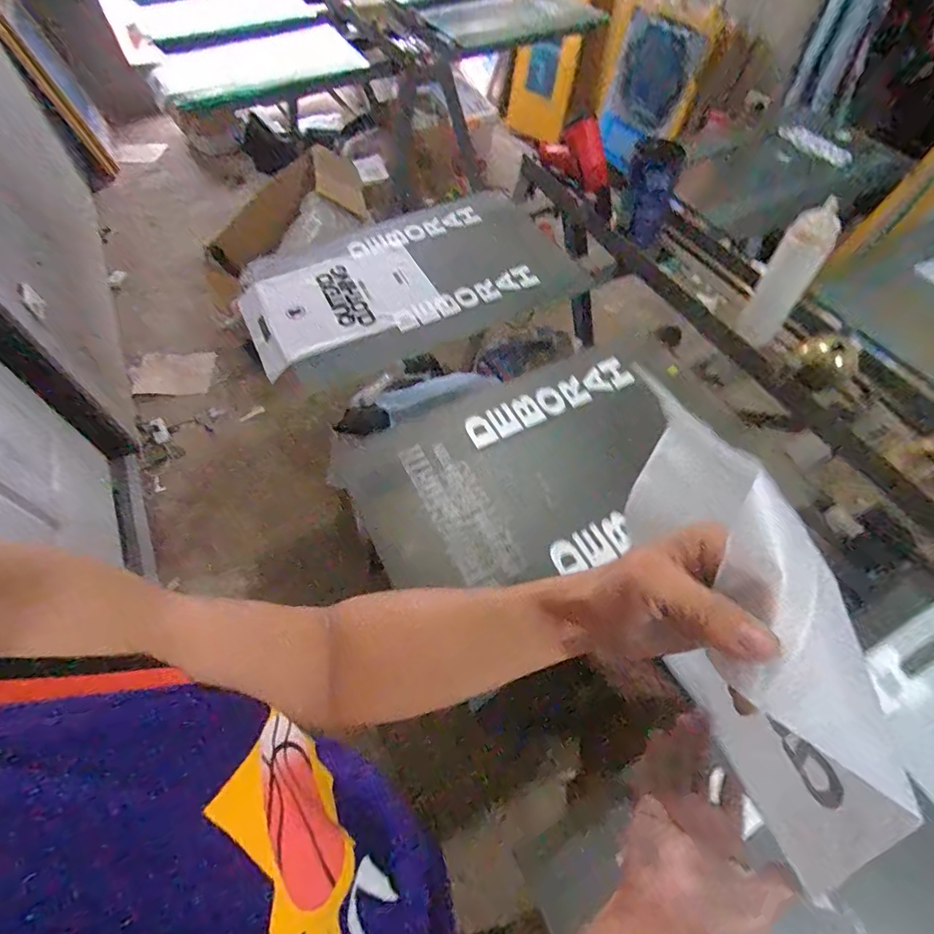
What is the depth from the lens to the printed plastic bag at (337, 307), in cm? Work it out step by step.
Edges: (251, 340), (417, 263)
Actual size across the view ≈ 36.7 cm
Size in the image = √((417 − 251)² + (340 − 263)²) = 183 px
Focal length ≈ 490 px
Distance = focal length × actual size / size in the image = 490 × 36.7 / 183 = 98.3 cm
